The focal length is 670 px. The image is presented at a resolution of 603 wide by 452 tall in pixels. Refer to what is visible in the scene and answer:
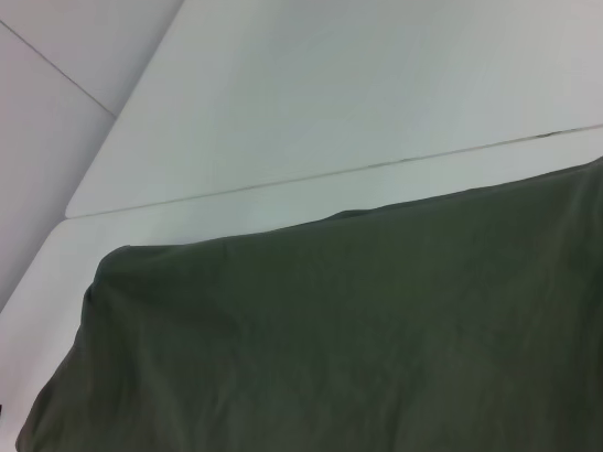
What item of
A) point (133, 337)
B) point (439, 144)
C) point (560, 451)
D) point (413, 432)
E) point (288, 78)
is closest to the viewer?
point (560, 451)

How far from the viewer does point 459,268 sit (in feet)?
1.387

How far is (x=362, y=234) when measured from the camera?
501 mm

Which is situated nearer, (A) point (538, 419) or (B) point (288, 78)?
(A) point (538, 419)

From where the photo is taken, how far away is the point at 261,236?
1.940ft

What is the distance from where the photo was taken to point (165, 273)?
2.122ft

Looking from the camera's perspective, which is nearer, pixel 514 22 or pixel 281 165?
pixel 514 22

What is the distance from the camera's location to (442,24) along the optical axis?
0.600 meters

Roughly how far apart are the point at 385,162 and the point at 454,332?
18.5 cm

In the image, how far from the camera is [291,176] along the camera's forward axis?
0.619 meters

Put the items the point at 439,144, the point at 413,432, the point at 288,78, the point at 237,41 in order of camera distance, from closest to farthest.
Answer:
the point at 413,432, the point at 439,144, the point at 288,78, the point at 237,41

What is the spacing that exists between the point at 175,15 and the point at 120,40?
0.120 m

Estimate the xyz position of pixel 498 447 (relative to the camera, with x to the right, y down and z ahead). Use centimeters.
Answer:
(10.0, 11.2, 34.3)

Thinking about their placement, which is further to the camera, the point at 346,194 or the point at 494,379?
the point at 346,194

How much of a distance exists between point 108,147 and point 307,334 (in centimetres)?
62.4

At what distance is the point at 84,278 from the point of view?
79.4cm

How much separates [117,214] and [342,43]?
354mm

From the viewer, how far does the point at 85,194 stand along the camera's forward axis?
95.1 centimetres

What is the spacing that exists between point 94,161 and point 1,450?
1.486ft

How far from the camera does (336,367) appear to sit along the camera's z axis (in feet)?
1.449

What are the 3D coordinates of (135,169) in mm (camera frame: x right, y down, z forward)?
(-220, -75, 883)

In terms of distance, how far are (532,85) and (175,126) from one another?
51.2 centimetres

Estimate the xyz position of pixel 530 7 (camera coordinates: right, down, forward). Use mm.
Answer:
(182, -174, 534)
